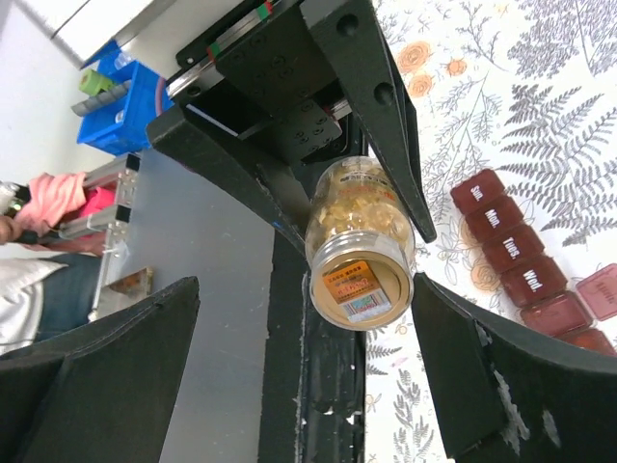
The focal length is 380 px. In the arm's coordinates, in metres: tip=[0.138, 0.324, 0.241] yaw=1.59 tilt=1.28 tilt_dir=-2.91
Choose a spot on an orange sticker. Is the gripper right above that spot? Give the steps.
Orange sticker: pixel (352, 282)
Going straight down, the gripper lands at: (308, 285)
Offset right in the picture ≈ 0.018 m
Offset up in the picture ≈ 0.000 m
Picture right, in the arm's axes = (cos(yaw), sin(yaw)) = (cos(1.59), sin(1.59)) = (-0.019, 1.000)
Picture up, in the arm's axes = (-sin(yaw), cos(yaw)) = (-1.000, -0.019)
Move = offset right * picture right + offset up * picture up = 0.018 * (-0.019, 1.000) + 0.000 * (-1.000, -0.019) = (0.000, 0.018) m
Target = tip + move = (0.138, 0.324) + (0.000, 0.018) = (0.138, 0.342) m
Distance to move = sqrt(0.000^2 + 0.018^2) = 0.018 m
Lined up (within 0.02 m)? 0.018 < 0.02, so yes
